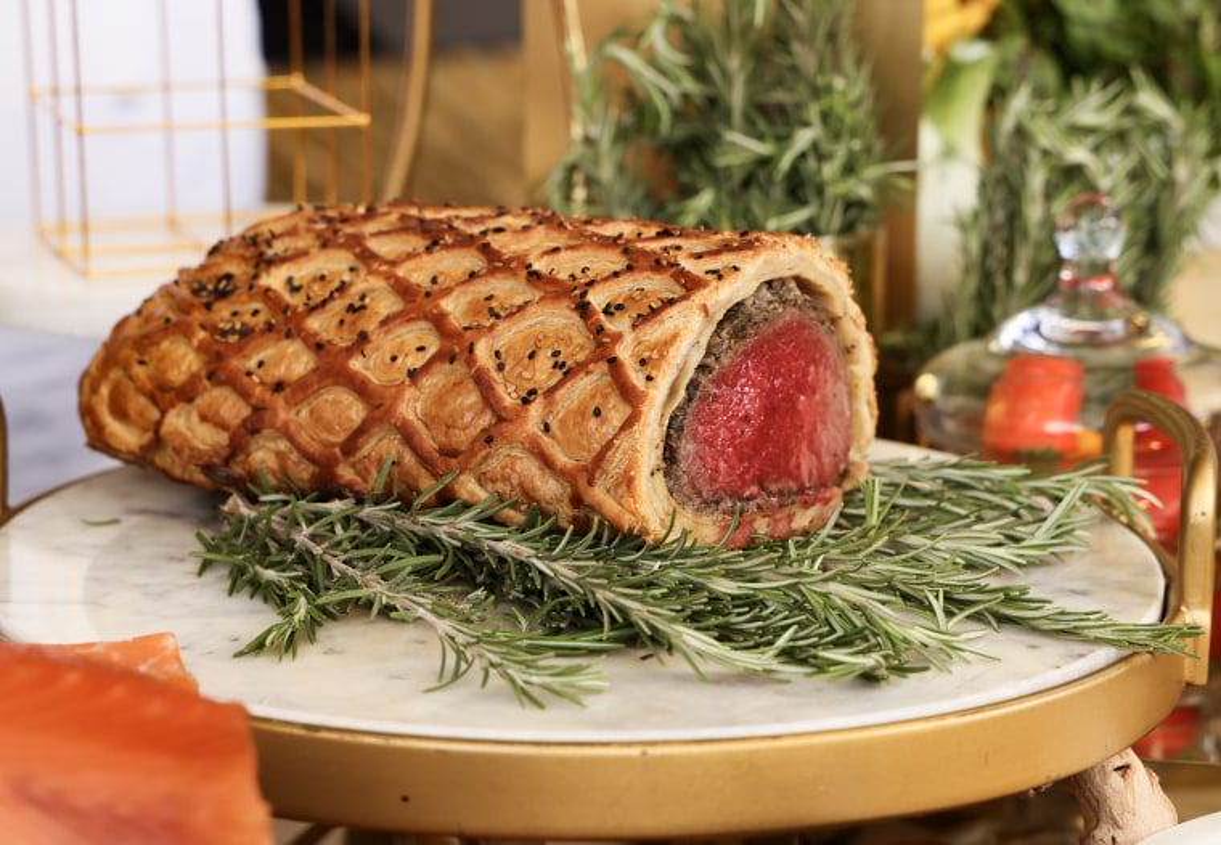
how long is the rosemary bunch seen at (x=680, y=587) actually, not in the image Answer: approx. 0.260 m
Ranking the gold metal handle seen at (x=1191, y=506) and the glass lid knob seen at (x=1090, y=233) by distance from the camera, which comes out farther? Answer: the glass lid knob
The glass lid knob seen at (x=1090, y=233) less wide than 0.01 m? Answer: no
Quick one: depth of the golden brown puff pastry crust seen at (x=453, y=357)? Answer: approx. 0.714 m
